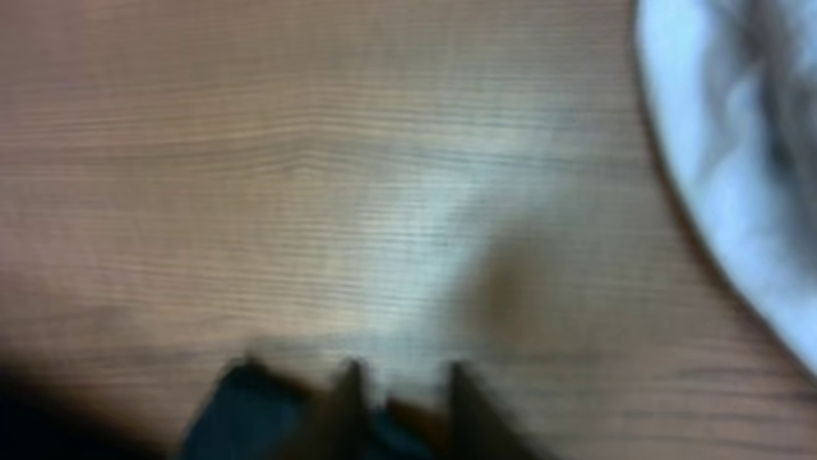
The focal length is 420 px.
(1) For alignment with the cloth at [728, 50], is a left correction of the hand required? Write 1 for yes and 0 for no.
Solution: 0
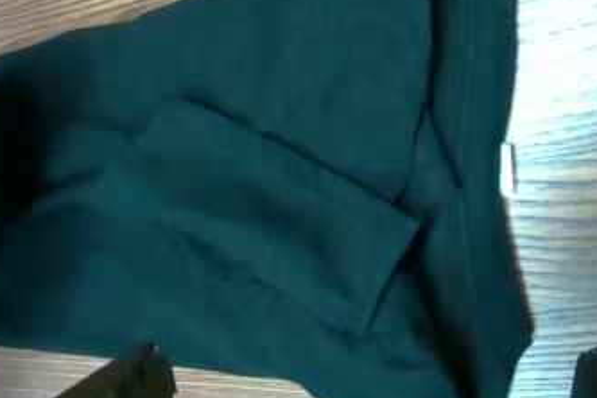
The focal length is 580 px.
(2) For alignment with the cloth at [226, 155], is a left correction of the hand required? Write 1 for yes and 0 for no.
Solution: 1
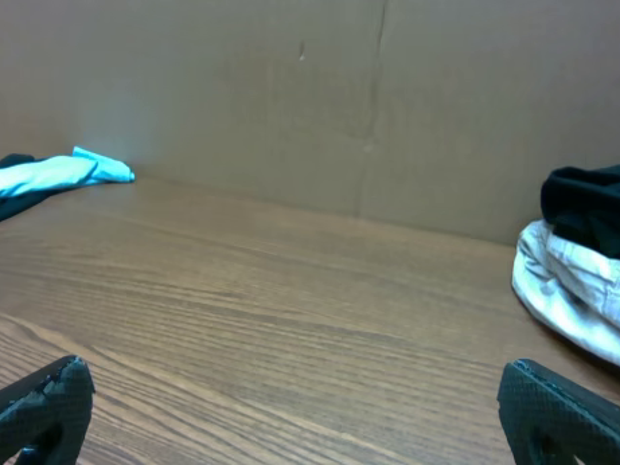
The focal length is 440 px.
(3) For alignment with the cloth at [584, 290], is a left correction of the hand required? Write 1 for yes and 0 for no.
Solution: 0
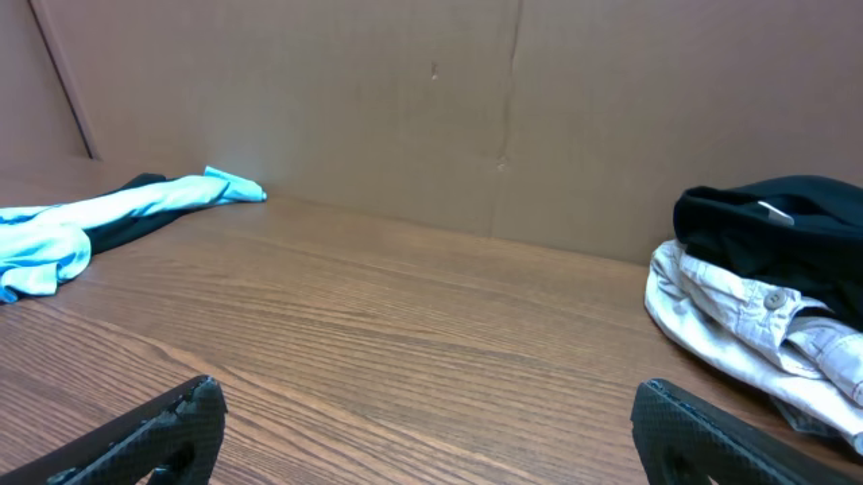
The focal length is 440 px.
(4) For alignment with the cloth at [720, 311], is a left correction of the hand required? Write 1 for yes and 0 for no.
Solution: 0
